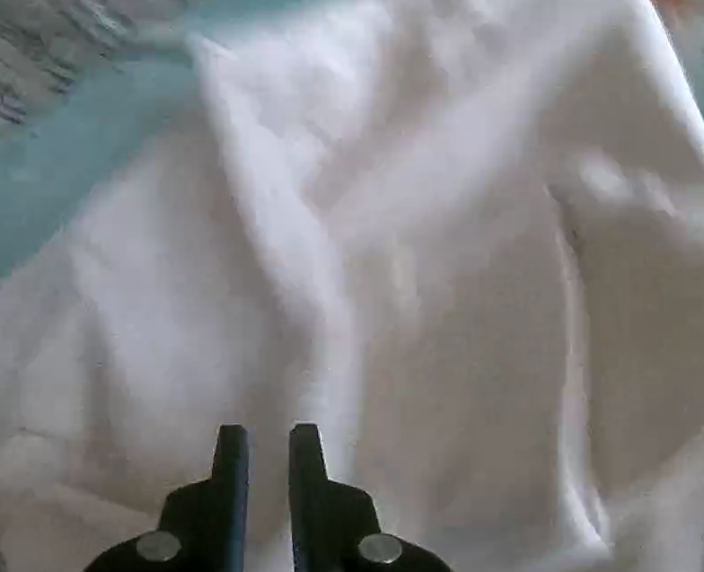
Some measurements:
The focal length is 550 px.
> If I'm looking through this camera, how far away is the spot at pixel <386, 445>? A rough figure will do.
It's roughly 157mm from the lens.
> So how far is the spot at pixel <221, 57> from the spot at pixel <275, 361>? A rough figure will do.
My estimate is 126mm.
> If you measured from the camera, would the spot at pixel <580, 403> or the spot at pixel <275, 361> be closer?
That would be the spot at pixel <580, 403>.
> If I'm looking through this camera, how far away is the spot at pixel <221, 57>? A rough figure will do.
209mm.
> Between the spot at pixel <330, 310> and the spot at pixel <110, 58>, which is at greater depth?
It's the spot at pixel <110, 58>.
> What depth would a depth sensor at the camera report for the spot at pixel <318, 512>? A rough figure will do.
That's 91mm.
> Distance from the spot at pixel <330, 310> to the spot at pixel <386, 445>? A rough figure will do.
~52mm
